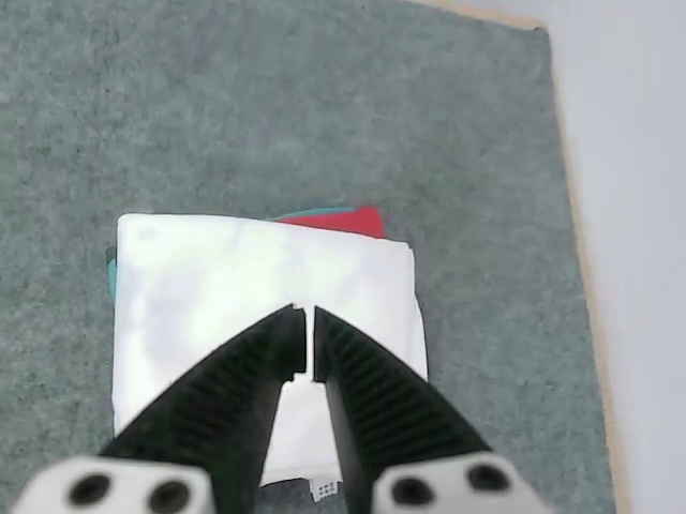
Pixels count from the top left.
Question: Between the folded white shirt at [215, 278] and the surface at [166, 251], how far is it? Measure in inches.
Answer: 1.1 inches

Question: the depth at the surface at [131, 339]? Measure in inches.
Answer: 9.3 inches

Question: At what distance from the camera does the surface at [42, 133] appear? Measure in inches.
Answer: 11.3 inches

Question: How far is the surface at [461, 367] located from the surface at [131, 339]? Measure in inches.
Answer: 8.9 inches

